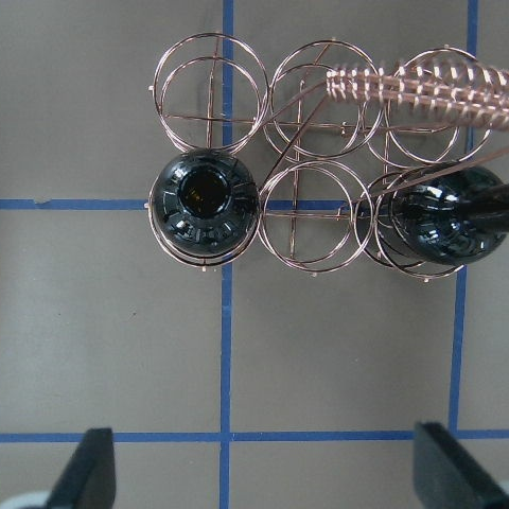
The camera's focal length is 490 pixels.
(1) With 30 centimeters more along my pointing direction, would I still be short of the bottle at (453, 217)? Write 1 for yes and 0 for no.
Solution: 0
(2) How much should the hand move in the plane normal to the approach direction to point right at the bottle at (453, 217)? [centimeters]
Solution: 13 centimeters right, 7 centimeters up
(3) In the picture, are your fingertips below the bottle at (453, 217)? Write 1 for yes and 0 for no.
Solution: 1
